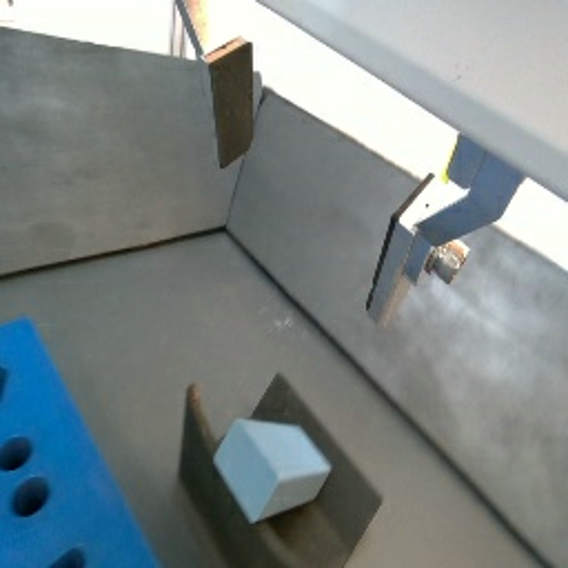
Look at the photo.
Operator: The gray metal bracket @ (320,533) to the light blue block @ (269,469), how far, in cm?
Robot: 9.9
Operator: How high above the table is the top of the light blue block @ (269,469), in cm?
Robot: 8.6
